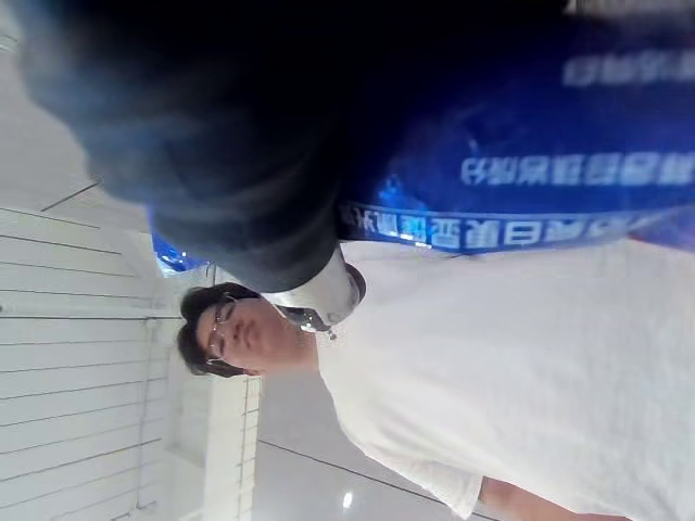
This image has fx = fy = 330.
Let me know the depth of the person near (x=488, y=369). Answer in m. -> 0.388 m
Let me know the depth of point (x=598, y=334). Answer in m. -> 0.323 m
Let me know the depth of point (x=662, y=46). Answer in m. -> 0.075 m
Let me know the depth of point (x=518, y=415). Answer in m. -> 0.367 m
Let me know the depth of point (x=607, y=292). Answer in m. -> 0.324 m
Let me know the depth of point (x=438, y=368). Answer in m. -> 0.428 m
